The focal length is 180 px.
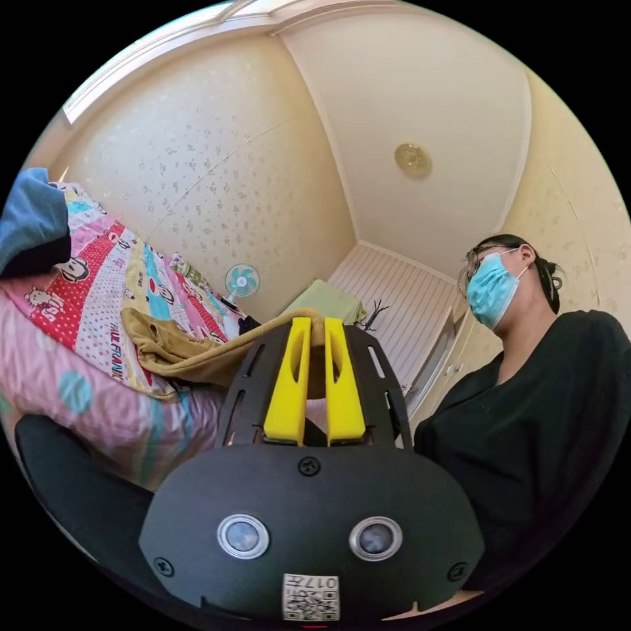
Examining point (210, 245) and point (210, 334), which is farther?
point (210, 245)

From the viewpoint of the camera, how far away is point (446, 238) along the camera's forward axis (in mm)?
2113

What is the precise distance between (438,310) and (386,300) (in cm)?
88.4

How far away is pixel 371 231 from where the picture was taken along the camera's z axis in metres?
2.999

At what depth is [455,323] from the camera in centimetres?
209.6

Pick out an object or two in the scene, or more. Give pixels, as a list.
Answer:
- light brown shirt (173, 348)
- patterned bedspread (98, 296)

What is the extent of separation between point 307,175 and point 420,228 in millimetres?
1756

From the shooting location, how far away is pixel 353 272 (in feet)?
10.691

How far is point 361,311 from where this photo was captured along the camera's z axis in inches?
114.60

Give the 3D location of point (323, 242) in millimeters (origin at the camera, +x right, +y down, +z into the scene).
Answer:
(73, -1281, 2844)

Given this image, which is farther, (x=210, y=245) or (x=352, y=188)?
(x=352, y=188)

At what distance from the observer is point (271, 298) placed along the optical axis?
270.5cm

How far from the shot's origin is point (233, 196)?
158.3cm

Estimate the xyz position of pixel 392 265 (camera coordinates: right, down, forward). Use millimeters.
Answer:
(1316, -1006, 3081)

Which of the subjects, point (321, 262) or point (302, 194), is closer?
point (302, 194)

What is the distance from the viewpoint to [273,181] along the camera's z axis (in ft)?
5.795

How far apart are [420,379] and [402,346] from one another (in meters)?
0.683

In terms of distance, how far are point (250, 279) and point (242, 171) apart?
4.005ft
